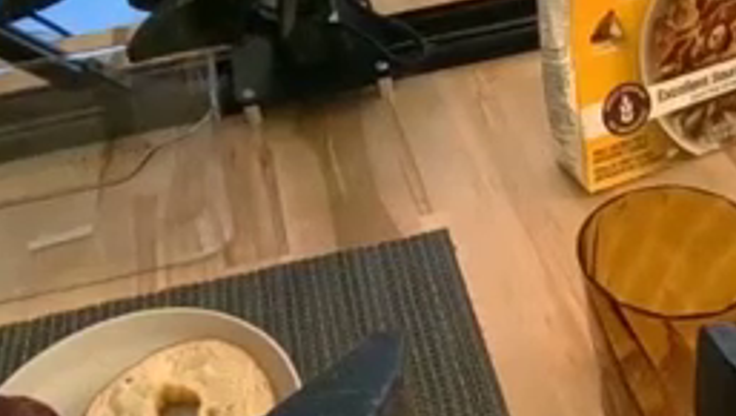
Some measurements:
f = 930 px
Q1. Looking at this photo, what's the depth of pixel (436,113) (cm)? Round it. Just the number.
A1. 73

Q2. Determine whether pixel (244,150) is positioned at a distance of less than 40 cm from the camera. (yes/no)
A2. No

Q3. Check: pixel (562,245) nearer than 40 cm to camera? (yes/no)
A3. No

